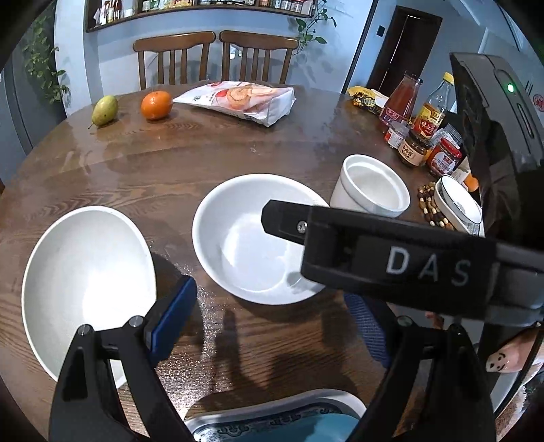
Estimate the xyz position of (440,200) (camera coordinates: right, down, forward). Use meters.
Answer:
(0.263, -0.035, 0.249)

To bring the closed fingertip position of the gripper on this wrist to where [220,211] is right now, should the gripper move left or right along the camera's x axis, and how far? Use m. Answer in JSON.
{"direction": "left", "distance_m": 0.044}

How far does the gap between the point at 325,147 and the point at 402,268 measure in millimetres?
326

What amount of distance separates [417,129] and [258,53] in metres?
0.961

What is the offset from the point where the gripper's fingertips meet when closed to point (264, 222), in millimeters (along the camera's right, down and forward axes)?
(-4, -35, -19)

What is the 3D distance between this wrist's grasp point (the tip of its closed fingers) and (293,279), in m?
0.052

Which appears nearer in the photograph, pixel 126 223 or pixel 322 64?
pixel 126 223

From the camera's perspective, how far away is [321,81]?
1.241 meters

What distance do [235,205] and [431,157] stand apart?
0.458m

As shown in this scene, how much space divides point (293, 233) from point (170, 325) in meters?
0.072

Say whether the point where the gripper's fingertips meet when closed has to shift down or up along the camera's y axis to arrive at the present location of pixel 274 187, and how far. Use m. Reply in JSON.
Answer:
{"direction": "up", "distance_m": 0.066}

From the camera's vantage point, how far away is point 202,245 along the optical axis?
0.139m

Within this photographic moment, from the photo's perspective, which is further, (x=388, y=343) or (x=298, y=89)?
(x=298, y=89)

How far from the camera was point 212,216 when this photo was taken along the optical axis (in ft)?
0.542

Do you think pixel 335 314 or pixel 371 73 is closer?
pixel 335 314

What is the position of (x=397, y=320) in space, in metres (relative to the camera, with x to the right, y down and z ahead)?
(0.054, 0.042, 0.071)

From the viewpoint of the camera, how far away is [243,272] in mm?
176

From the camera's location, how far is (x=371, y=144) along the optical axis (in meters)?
0.384

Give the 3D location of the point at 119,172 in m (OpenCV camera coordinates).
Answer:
(-0.209, -0.068, 0.221)

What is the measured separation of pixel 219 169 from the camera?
9.93 inches

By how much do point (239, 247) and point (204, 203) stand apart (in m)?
0.055

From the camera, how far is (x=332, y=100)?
0.514 m

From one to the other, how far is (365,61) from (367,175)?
135.32 inches

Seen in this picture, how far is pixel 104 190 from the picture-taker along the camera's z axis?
0.200 m

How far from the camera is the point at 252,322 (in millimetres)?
156

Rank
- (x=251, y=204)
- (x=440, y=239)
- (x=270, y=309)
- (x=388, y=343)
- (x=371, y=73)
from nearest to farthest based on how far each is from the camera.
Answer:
(x=440, y=239), (x=388, y=343), (x=270, y=309), (x=251, y=204), (x=371, y=73)

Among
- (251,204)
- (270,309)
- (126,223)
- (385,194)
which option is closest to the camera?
(126,223)
